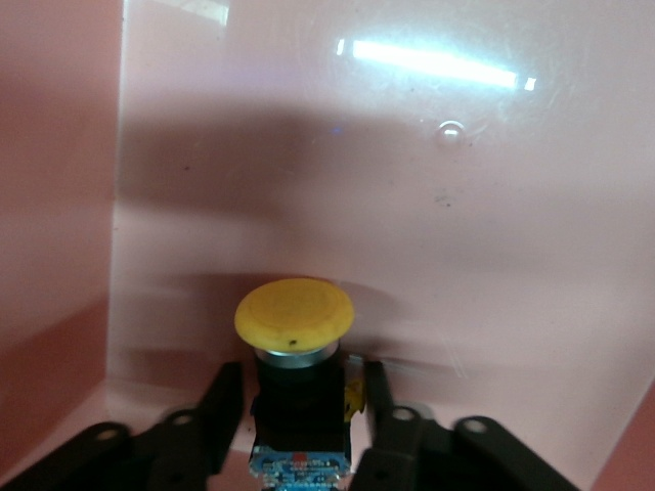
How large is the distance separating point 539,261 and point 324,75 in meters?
0.099

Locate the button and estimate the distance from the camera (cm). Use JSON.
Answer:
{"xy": [295, 319], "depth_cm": 12.5}

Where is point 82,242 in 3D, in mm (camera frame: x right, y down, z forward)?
(-84, -1, 133)

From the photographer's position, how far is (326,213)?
14.0 centimetres

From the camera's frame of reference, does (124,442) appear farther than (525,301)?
No

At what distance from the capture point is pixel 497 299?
146 mm

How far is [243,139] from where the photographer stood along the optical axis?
0.134 meters

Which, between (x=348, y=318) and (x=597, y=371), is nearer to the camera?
(x=348, y=318)

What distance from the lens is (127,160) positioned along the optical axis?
0.454 ft

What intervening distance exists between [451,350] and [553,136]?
85 mm

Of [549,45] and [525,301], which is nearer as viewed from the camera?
[549,45]

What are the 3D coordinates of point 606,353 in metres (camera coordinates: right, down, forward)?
(0.106, 0.041, 0.151)

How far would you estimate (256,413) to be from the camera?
0.141 m

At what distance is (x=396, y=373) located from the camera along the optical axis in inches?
6.27

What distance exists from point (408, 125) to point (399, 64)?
1.9cm

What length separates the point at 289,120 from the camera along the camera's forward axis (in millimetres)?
131

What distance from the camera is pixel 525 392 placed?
15.8 cm

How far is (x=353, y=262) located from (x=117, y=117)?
0.096 meters
